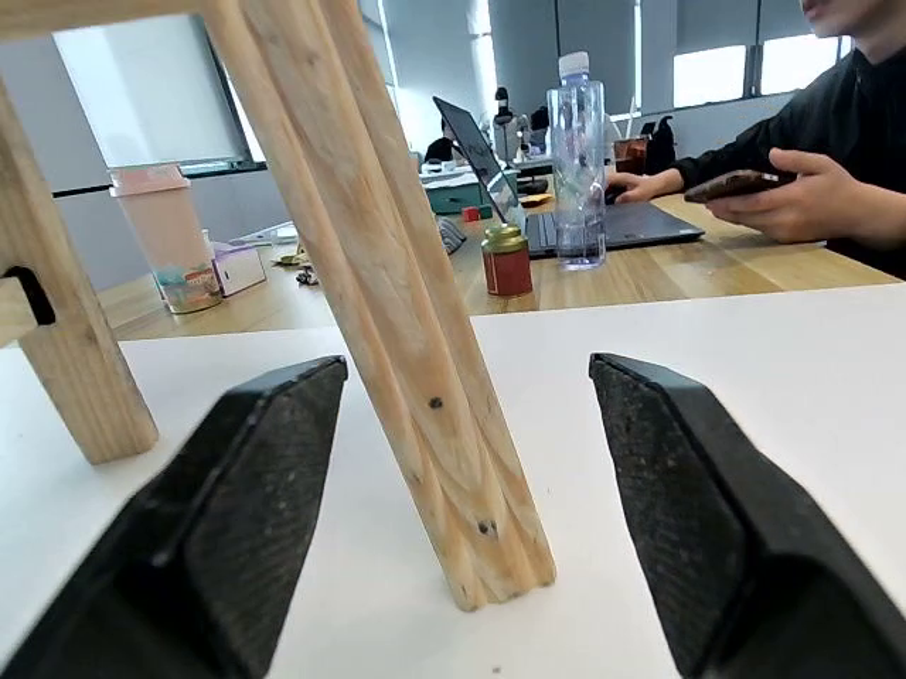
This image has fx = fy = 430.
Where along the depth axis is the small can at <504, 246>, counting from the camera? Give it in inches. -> 18.4
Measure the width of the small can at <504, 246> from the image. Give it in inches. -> 1.9
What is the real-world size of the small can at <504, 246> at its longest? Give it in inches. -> 3.0
